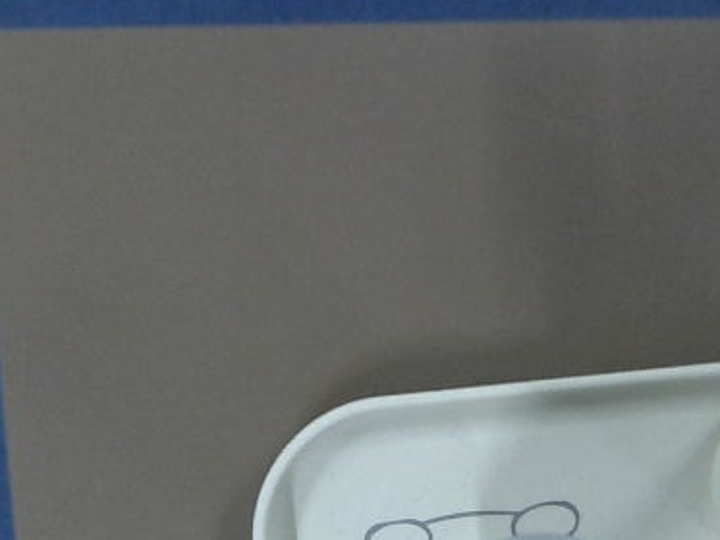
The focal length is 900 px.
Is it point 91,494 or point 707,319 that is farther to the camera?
point 707,319

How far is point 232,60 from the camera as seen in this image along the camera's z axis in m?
0.23

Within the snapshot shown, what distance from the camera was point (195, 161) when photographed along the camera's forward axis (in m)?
0.23

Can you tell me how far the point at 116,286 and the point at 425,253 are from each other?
0.08 metres

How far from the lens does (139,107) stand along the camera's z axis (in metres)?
0.23

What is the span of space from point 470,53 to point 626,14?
44mm

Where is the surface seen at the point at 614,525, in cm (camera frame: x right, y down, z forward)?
(7.0, 7.1, 24.3)

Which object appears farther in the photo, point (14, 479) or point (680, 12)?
point (680, 12)

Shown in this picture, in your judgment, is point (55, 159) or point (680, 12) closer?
point (55, 159)

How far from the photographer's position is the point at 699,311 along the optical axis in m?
0.25

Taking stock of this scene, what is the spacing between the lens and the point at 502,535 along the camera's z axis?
0.783 ft

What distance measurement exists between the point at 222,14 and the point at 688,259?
0.14 m

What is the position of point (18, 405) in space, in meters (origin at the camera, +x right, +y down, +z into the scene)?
(-0.085, 0.034, 0.223)

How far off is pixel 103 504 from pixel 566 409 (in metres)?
0.12

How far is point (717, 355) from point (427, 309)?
8.3 cm

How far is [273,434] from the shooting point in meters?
0.23

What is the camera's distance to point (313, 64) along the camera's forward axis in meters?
0.23

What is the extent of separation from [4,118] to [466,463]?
14.5 cm

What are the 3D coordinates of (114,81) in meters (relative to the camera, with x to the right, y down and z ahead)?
(-0.060, -0.046, 0.224)

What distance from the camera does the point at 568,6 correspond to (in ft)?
0.78

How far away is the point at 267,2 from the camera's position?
0.749 ft
